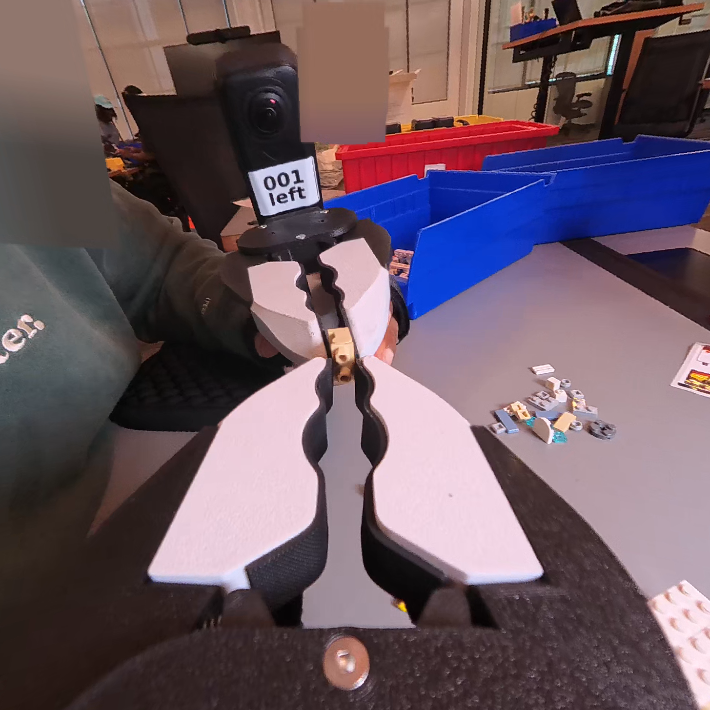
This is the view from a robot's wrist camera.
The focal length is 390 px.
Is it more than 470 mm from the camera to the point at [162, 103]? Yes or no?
Yes.
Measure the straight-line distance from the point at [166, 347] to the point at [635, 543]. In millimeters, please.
425 mm.
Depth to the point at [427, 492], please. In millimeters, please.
76 mm.
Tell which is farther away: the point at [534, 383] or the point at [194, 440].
The point at [534, 383].
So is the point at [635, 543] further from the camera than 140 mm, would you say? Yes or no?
Yes.
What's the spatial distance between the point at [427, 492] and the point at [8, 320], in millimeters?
255 mm.
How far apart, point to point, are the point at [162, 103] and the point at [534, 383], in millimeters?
1249 mm.
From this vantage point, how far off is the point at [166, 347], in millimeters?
417 mm.
